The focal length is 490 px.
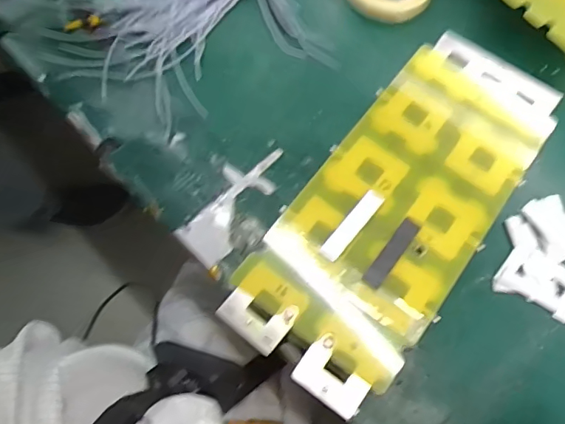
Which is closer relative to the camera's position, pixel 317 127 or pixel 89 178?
pixel 317 127

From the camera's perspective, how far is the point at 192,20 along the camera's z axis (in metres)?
0.62

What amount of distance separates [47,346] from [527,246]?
0.46 m

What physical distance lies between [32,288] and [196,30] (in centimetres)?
89.0

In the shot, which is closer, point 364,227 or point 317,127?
point 364,227

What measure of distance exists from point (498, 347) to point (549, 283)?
89mm

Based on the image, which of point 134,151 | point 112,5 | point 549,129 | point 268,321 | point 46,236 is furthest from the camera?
point 46,236

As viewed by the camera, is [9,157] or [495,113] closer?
[495,113]

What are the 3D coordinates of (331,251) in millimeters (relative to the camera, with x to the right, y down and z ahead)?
(39, 30, 377)

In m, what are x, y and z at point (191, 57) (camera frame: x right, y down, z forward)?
(-0.109, -0.189, 0.611)

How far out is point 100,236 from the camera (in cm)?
126.1

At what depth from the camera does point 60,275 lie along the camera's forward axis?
1.27 metres

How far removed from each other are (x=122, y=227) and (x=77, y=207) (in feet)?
0.38

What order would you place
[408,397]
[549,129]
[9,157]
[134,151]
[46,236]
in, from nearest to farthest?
[549,129] → [408,397] → [134,151] → [9,157] → [46,236]

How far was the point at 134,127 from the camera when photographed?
57.3cm

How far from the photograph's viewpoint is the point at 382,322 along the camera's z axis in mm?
354

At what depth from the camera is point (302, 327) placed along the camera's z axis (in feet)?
1.17

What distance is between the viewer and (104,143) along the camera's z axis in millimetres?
568

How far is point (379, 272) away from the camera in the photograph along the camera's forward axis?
1.209 ft

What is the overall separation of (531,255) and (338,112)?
273 mm

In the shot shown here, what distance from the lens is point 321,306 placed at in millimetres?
362

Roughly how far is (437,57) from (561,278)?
265 mm

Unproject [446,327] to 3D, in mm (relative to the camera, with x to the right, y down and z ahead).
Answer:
(166, 117, 484)
